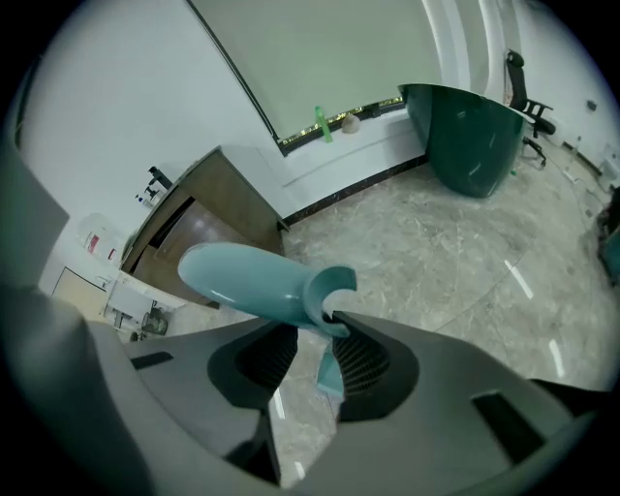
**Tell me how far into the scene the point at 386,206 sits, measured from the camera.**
about 0.937 m

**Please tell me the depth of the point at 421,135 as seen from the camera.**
about 0.631 m

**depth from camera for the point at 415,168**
about 1.028 m

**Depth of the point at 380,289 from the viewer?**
about 0.675 m

